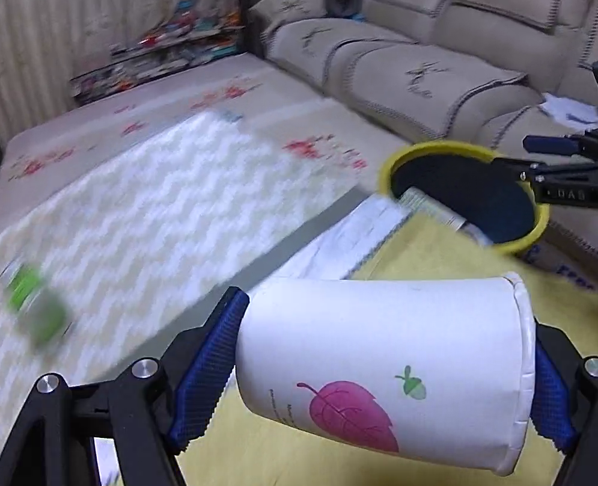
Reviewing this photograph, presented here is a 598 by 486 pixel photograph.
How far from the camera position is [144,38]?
7.205 feet

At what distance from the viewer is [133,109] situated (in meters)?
1.812

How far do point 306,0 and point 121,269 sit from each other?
2.164 meters

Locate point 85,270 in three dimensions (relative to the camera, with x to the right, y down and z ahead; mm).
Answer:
(-210, 33, 317)

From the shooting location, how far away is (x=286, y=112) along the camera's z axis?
5.331 feet

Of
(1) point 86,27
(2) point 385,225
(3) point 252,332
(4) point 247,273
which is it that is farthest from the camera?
(1) point 86,27

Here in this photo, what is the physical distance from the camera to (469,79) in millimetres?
1132

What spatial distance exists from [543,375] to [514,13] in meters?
1.762

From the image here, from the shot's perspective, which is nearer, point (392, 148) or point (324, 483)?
point (324, 483)

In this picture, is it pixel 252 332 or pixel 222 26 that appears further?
pixel 222 26

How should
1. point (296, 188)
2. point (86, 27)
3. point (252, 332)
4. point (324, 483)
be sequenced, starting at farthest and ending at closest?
point (86, 27) → point (296, 188) → point (324, 483) → point (252, 332)

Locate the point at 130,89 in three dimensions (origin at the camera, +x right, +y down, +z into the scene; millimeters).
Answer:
(-1112, -913, 2033)

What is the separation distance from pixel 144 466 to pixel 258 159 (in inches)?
15.18

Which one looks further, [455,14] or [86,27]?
[86,27]

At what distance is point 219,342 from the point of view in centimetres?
10.0

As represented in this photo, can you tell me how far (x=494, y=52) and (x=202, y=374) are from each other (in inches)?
69.20

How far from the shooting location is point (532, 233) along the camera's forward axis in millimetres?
372

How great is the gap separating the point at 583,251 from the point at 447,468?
0.959 metres

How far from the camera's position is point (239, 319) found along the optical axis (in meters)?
0.113

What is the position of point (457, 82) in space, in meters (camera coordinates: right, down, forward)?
(0.546, -0.564, 1.126)

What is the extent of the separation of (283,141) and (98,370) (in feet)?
4.281

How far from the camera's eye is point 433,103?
1.151m

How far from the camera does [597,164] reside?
0.199 metres
